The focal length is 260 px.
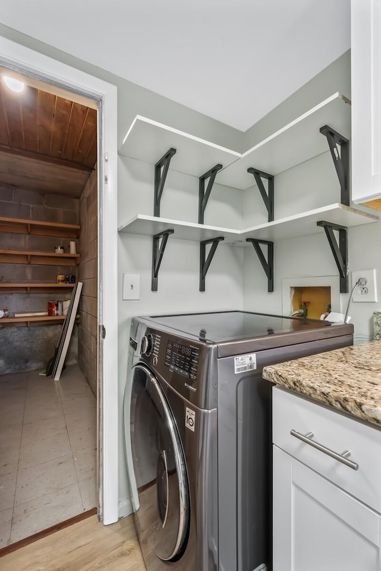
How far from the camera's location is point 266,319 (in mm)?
1309

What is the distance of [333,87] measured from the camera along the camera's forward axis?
4.13 feet

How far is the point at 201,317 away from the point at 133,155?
918mm

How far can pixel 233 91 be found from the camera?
1.44m

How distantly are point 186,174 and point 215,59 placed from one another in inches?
21.3

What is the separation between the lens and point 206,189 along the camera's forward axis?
1.54 m

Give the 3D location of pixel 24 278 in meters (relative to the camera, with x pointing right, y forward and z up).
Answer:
(-2.29, 3.61, 0.09)

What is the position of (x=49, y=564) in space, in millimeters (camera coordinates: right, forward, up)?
(-591, 1100, -1165)

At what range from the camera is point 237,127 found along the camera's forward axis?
1738 mm

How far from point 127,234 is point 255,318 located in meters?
0.79

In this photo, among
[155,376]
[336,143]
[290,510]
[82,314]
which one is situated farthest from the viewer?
[82,314]

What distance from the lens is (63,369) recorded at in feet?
11.8

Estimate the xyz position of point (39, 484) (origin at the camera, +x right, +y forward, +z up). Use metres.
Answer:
(-0.90, 1.57, -1.19)

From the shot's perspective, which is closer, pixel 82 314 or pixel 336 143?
pixel 336 143

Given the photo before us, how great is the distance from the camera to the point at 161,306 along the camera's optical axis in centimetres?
148

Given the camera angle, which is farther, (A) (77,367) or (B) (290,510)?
(A) (77,367)

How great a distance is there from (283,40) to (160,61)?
1.86ft

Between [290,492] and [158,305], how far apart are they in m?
0.99

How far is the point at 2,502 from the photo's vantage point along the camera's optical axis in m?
1.43

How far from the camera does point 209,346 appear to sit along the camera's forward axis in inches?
28.3

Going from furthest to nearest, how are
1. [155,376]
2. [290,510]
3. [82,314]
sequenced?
[82,314] > [155,376] > [290,510]

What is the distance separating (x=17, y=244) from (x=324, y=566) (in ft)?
13.6

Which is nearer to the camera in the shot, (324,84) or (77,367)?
(324,84)
